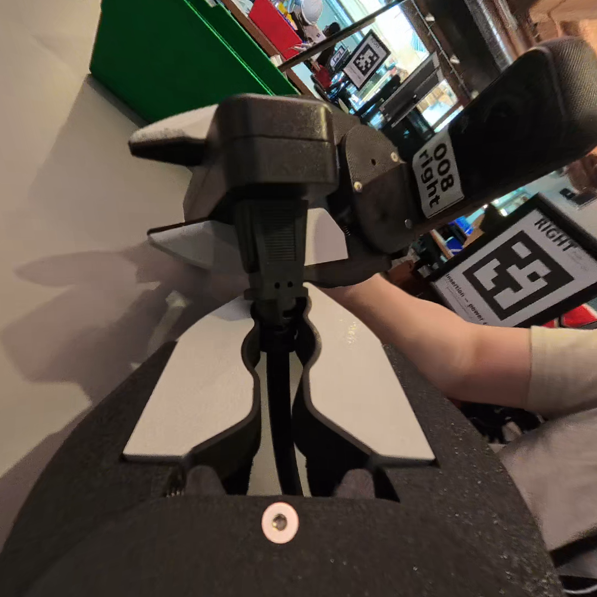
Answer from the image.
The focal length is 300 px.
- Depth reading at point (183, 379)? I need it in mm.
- 78 mm
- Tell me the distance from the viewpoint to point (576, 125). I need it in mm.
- 112 mm
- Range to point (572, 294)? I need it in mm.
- 643 mm
